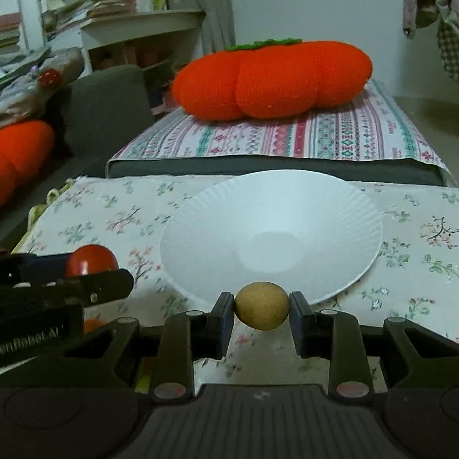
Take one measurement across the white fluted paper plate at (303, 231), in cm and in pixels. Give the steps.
Real span: about 20.6 cm
Edge pixels: (161, 239), (382, 235)
Span in pixels = sqrt((382 - 161)^2 + (239 - 235)^2) = 221 px
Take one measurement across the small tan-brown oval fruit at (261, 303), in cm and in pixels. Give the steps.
Real span: about 2.2 cm
Edge pixels: (261, 282), (261, 330)
Span in pixels = 330 - 282 = 48 px
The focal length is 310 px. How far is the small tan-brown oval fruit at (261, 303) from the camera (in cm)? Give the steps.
Depth = focal length * real span / span in pixels = 310 * 2.2 / 48 = 14.2 cm
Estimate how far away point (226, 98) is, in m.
0.435
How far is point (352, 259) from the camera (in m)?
0.256
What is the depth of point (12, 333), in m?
0.078
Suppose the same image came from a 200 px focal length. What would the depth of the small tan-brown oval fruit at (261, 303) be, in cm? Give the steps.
Depth = focal length * real span / span in pixels = 200 * 2.2 / 48 = 9.2 cm
